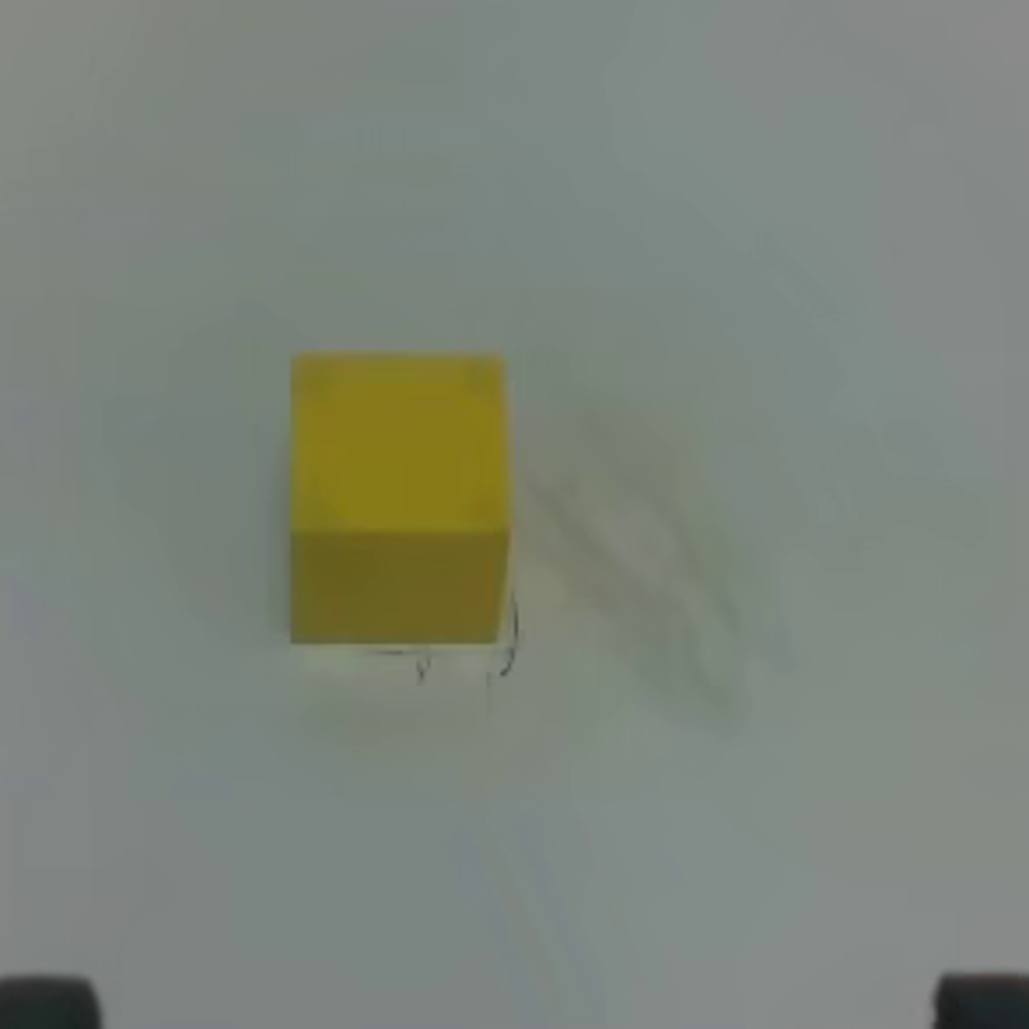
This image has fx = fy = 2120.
Could you tell me the width of the yellow cube at (397, 495)?
(1) 166 millimeters
(2) 39 millimeters
(3) 343 millimeters
(4) 80 millimeters
=> 2
How long is the yellow cube at (397, 495) in reality?
(1) 55 millimeters
(2) 92 millimeters
=> 1
Along the viewing direction, how far away is the yellow cube at (397, 495)?
(1) 374 millimeters
(2) 193 millimeters
=> 1
